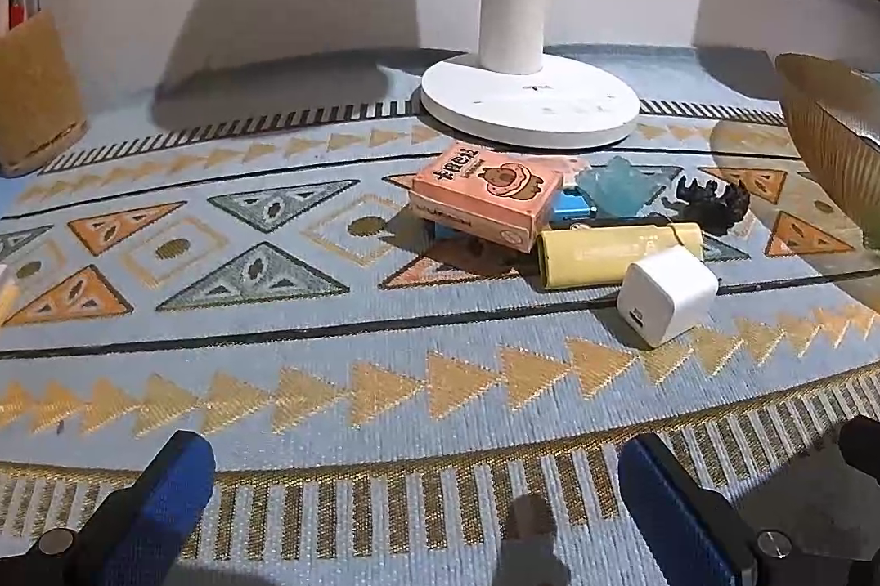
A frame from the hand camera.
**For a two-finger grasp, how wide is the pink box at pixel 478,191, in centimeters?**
5.7 cm

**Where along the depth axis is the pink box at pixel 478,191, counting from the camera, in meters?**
0.201 m

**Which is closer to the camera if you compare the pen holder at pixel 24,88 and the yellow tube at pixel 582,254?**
the yellow tube

